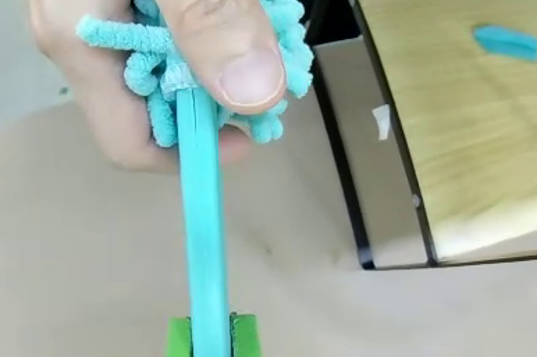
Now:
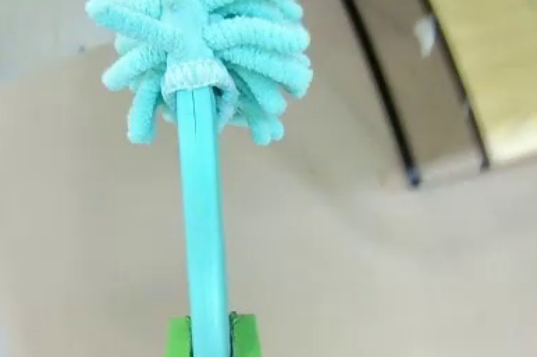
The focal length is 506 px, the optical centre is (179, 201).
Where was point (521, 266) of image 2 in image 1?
[473, 349]
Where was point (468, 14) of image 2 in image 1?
[426, 100]
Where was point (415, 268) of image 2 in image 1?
[362, 348]
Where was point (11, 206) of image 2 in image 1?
out of view
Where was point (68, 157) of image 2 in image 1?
[23, 211]
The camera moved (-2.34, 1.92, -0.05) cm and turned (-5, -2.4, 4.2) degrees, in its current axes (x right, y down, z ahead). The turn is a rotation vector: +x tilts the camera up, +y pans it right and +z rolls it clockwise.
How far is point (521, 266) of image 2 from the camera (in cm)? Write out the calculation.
Same point in image 1: (473, 349)
Lens distortion: too large to triangulate
Estimated depth ~ 38.0 cm
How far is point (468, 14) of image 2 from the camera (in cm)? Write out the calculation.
Same point in image 1: (426, 100)
Lens distortion: too large to triangulate
Estimated depth ~ 24.7 cm
